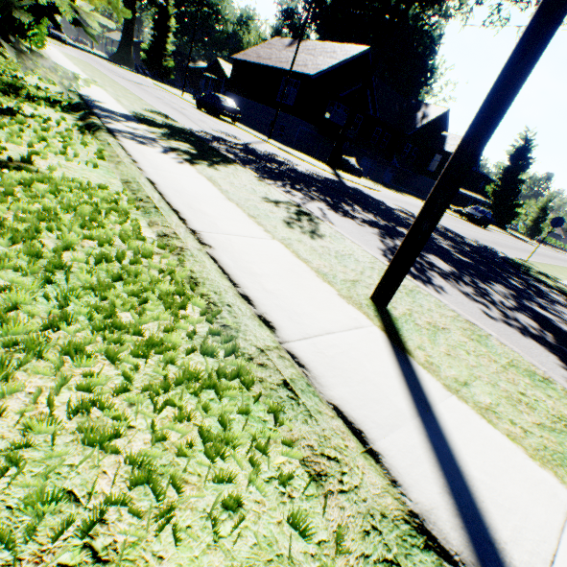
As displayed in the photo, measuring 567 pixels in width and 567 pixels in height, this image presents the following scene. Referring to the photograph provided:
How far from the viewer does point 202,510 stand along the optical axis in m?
1.19

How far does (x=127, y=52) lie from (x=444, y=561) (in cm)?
9874

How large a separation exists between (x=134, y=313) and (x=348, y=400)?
4.72 feet

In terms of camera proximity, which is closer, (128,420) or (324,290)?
(128,420)

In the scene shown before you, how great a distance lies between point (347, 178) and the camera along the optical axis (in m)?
18.8

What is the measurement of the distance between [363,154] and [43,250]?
3886cm

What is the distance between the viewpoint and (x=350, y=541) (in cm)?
124

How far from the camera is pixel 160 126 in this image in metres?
9.10

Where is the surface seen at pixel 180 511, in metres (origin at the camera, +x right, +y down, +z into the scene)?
(-0.39, 0.88, 1.16)

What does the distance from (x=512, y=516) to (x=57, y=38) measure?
197 feet

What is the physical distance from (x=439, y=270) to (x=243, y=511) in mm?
6498

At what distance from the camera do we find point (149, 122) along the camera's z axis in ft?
29.2

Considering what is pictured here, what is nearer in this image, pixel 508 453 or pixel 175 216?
pixel 508 453

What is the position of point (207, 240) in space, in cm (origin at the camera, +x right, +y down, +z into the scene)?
(-79, -45, 323)

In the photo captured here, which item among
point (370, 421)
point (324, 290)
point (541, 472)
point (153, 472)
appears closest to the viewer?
point (153, 472)

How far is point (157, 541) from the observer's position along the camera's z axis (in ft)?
3.49

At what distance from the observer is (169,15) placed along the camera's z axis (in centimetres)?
5235

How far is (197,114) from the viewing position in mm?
20450

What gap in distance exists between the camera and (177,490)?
1212 mm

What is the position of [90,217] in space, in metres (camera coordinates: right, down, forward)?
(-1.78, -0.61, 2.86)

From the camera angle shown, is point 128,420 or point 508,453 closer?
point 128,420

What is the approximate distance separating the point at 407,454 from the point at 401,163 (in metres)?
41.5

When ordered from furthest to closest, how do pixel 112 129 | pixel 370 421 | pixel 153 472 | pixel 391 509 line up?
pixel 112 129 → pixel 370 421 → pixel 391 509 → pixel 153 472
